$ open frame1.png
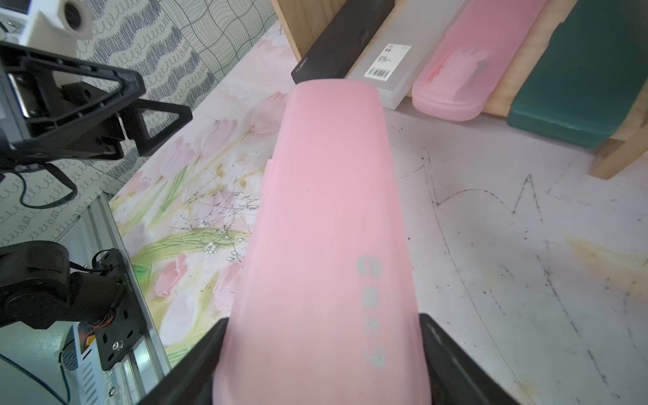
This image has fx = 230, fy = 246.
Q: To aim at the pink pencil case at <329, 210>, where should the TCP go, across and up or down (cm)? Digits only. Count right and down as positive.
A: [0.4, -3.2]
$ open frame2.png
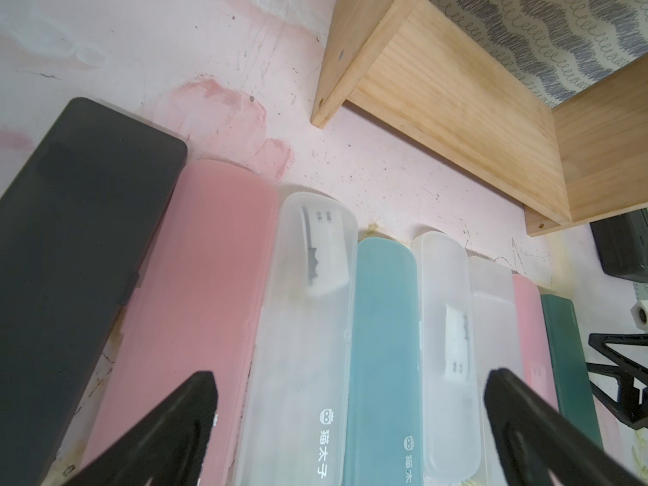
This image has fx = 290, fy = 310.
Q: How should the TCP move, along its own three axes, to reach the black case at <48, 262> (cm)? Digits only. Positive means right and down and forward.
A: [-16.2, -0.1, 6.6]
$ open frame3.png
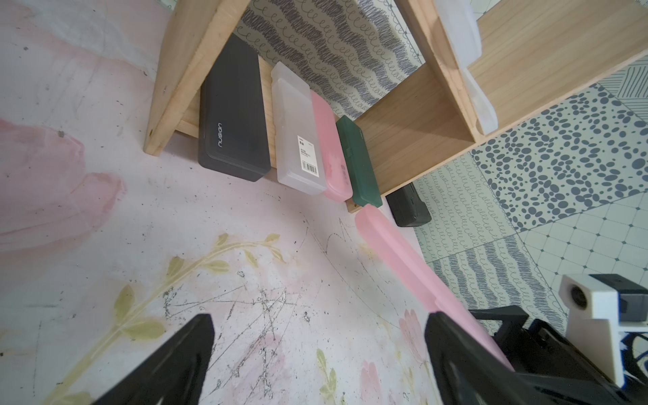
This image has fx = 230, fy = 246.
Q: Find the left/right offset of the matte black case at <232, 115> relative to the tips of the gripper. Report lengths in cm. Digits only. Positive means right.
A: -9.3
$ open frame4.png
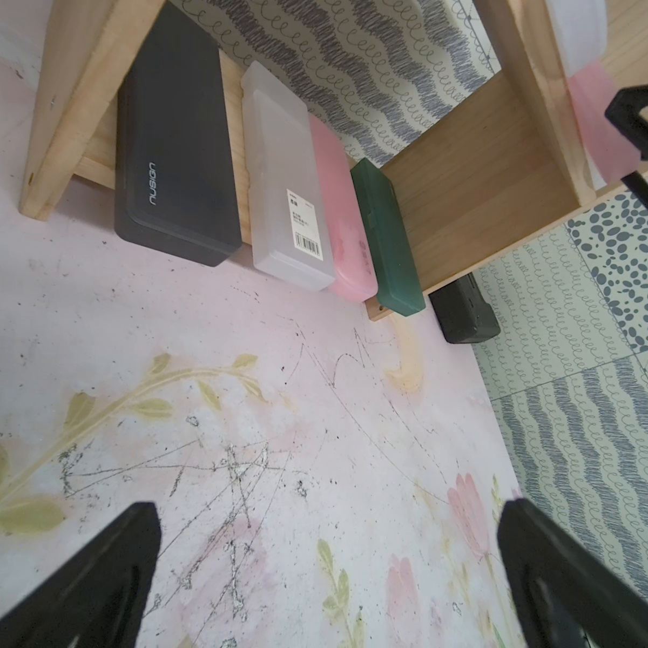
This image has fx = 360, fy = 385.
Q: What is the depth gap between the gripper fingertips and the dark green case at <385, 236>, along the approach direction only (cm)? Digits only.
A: 36.5
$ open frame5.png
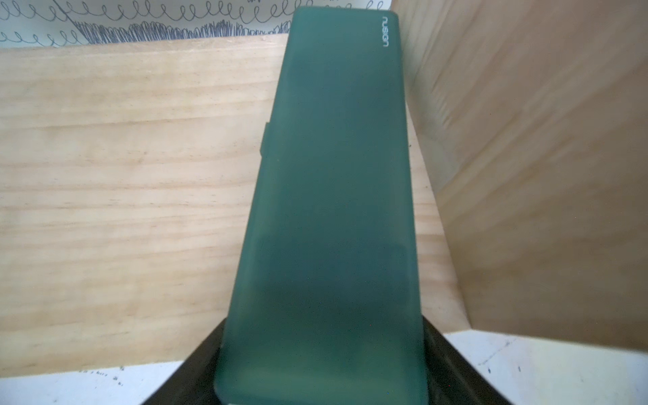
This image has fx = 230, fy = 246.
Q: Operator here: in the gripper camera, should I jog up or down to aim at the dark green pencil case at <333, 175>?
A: up
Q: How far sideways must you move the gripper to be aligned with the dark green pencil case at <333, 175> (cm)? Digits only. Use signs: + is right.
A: 0.5
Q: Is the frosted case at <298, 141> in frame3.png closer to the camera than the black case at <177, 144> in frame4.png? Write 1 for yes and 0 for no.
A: 0
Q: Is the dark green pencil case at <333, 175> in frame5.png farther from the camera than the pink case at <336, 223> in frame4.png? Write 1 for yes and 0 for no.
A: 0
